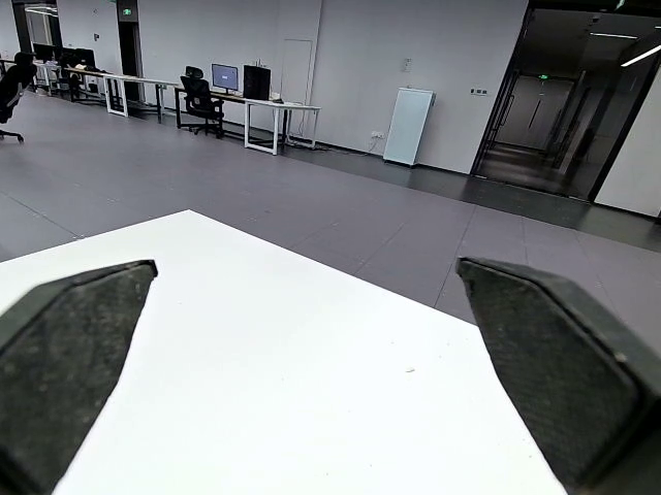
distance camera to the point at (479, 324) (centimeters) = 8.7
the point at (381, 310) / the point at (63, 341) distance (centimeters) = 38.1
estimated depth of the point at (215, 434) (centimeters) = 24.6
